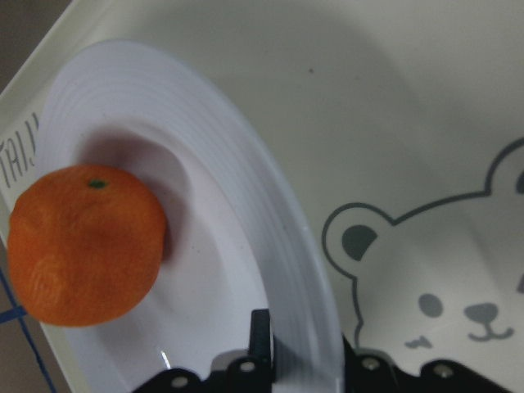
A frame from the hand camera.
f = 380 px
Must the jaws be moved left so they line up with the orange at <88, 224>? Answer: yes
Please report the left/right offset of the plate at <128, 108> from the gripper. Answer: 6.2 cm to the left
